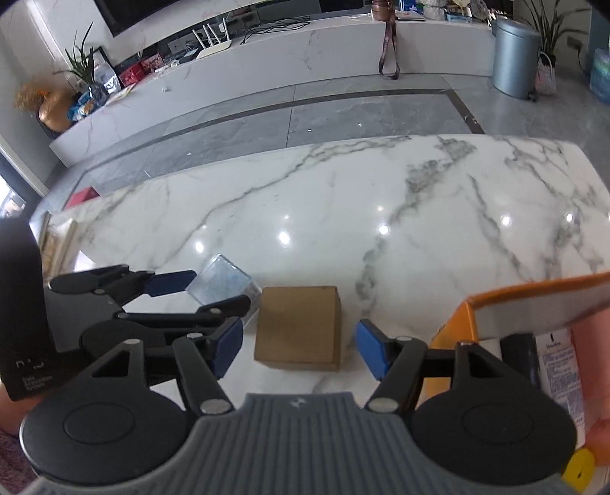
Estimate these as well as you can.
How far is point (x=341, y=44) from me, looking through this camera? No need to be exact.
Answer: Around 44 inches.
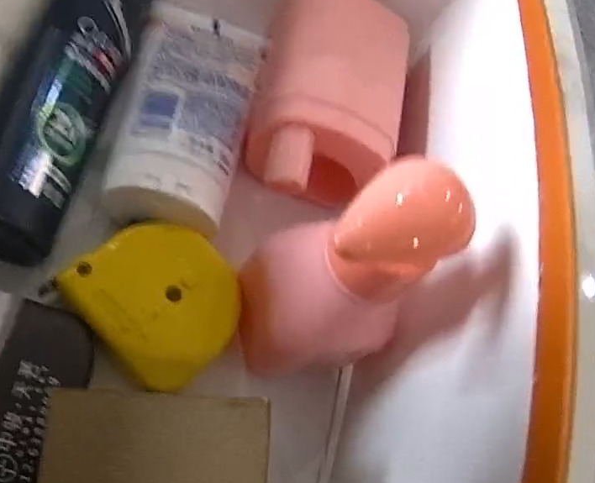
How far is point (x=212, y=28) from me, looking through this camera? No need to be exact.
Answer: Around 11 inches.
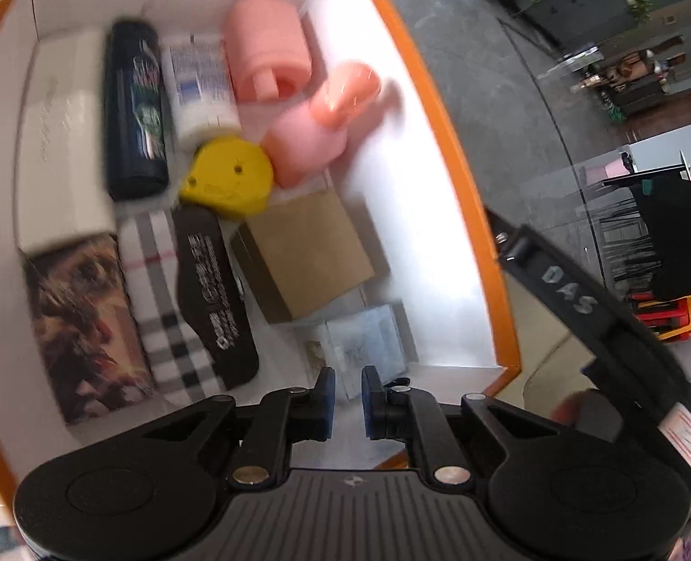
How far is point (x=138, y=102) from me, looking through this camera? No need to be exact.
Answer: Around 6 inches.
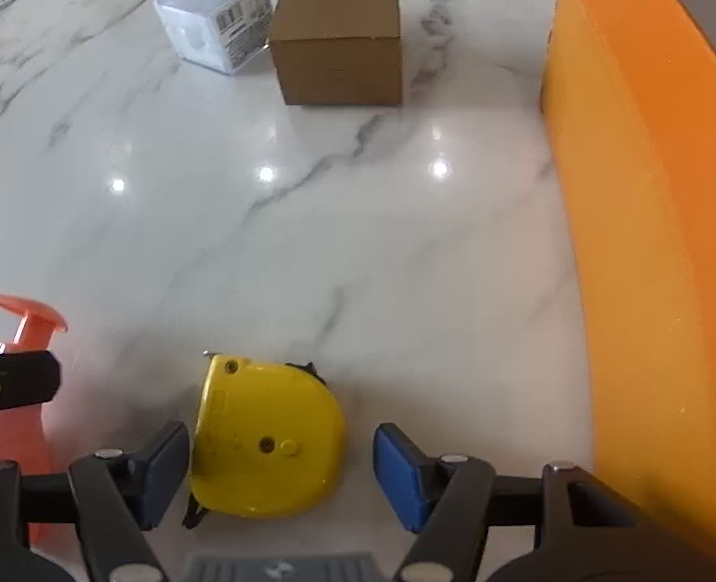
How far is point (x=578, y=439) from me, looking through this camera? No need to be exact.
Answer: Around 6 inches.
